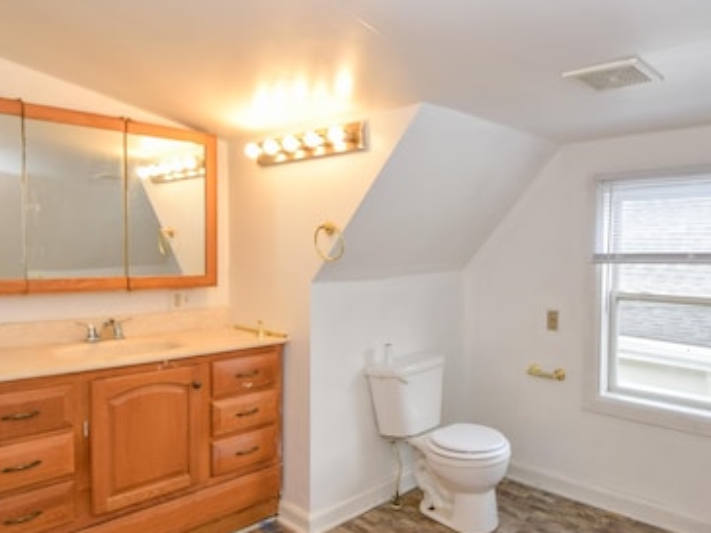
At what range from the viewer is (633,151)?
2.53m

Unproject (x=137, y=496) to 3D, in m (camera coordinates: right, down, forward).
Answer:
(-0.88, 0.96, 2.39)

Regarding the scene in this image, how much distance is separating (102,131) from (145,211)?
42 centimetres

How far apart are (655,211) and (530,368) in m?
1.13

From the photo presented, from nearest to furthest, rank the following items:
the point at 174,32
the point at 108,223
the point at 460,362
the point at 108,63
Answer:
the point at 174,32
the point at 108,63
the point at 108,223
the point at 460,362

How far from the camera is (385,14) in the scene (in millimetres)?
1581

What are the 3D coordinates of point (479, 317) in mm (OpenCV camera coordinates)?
(808, 324, 3302)

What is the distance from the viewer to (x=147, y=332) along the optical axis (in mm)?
2942

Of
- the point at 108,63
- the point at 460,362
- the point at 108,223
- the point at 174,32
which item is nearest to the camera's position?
the point at 174,32

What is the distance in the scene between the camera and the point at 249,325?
3049 mm

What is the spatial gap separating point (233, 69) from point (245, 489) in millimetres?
1911

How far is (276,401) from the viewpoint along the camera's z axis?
9.13ft

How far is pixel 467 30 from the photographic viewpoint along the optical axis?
158cm

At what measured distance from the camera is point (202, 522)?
101 inches

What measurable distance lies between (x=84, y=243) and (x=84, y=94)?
701 millimetres

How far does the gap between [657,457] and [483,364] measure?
1.12m

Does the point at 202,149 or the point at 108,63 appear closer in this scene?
the point at 108,63

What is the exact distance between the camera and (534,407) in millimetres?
3013

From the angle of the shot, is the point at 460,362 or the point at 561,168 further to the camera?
the point at 460,362

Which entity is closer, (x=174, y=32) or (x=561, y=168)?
(x=174, y=32)

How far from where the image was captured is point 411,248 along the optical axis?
2.84 meters

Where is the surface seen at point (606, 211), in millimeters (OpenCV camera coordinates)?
(1354, -294, 2673)

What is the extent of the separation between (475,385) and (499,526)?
0.92 metres
